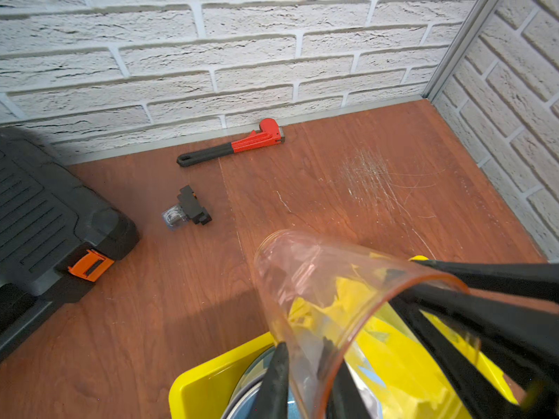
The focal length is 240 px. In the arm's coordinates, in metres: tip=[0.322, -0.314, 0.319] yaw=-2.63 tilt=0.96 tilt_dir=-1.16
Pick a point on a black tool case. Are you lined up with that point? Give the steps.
Black tool case: at (45, 219)
Where the gripper would land, going straight down: (306, 355)
Error right in the picture ≈ -0.327 m
Error up in the picture ≈ 0.154 m
Picture right, in the arm's axes = (cos(yaw), sin(yaw)) = (cos(-2.63), sin(-2.63)) = (-0.872, -0.490)
Picture up, in the arm's axes = (-sin(yaw), cos(yaw)) = (0.490, -0.872)
Move = error right · picture right + error up · picture up = -0.327 · (-0.872, -0.490) + 0.154 · (0.490, -0.872) = (0.361, 0.026) m
New position = tip + move = (0.322, -0.314) + (0.361, 0.026) = (0.683, -0.288) m
Distance to move = √(0.361² + 0.026²) = 0.362 m
Lined up (within 0.02 m)? 0.362 ≥ 0.02, so no
